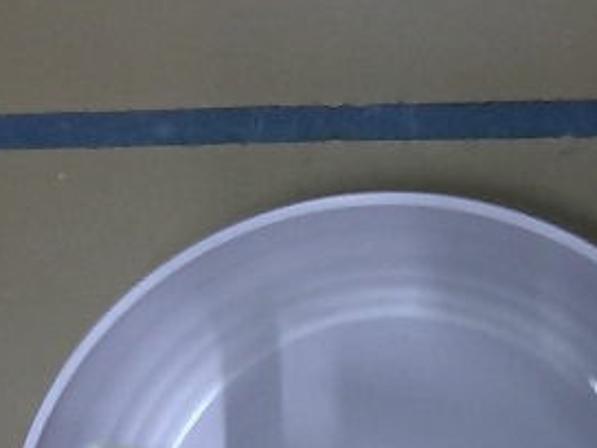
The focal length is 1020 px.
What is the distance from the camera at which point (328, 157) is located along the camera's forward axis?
0.916 feet

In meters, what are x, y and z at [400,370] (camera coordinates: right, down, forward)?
(0.027, 0.038, 0.265)

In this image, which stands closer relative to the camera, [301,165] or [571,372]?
[571,372]

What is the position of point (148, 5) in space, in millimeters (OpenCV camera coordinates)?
(-41, -59, 292)

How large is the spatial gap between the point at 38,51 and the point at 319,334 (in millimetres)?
112

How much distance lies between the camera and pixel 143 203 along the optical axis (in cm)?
28.9

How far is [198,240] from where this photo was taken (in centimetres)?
28.5

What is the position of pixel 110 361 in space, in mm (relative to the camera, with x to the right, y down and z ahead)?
(-49, 36, 269)

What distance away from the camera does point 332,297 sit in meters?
0.267

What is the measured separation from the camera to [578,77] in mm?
267

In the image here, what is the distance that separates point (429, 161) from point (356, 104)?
2.5 cm

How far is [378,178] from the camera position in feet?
0.905

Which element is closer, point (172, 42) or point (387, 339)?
point (387, 339)

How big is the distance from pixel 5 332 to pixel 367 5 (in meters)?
0.136

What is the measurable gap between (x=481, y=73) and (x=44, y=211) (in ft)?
0.415

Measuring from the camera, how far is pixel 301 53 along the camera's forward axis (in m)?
0.283

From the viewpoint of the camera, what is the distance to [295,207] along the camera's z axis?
0.844 feet

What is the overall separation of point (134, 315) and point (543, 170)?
4.48 inches

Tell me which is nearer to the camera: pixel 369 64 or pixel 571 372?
pixel 571 372

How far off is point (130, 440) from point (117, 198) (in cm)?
6.7

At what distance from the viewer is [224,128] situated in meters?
0.285
